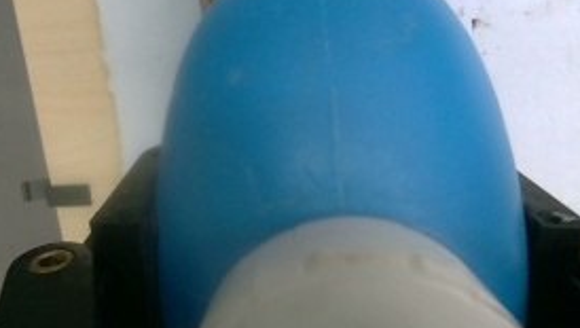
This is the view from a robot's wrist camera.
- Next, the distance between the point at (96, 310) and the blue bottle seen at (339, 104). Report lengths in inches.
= 1.9
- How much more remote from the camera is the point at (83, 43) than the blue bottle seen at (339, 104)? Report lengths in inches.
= 12.8
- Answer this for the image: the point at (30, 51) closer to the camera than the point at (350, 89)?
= No
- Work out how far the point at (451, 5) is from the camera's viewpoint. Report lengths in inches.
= 14.4
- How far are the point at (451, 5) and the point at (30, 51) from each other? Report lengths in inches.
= 14.4
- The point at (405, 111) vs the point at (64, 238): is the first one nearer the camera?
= Yes
